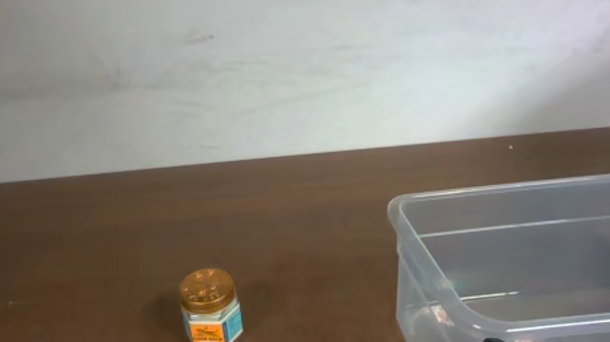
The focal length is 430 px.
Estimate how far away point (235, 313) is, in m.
0.307
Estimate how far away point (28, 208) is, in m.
0.542
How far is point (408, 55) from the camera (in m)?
0.573
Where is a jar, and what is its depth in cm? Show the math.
Pixel: (207, 288)
Opposite edges: (184, 315), (239, 305)
Span in pixels = √((239 − 184)² + (315 − 305)²) = 56 px
Physical span ≈ 3.8 cm
Distance = focal length × physical span / span in pixels = 430 × 3.8 / 56 = 29.2 cm
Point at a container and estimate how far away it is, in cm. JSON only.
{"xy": [541, 262], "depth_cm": 32.4}
